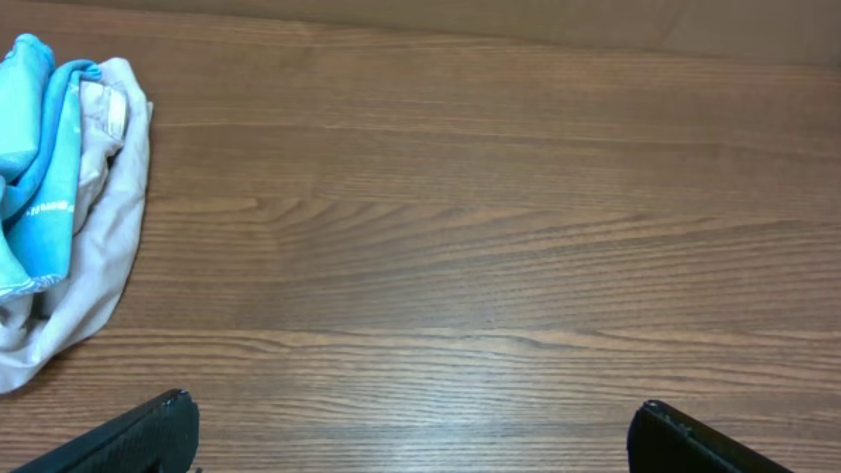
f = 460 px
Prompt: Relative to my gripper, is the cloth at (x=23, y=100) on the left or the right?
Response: left

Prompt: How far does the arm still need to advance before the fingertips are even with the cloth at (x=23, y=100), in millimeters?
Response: roughly 263mm

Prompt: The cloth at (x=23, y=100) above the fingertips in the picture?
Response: yes

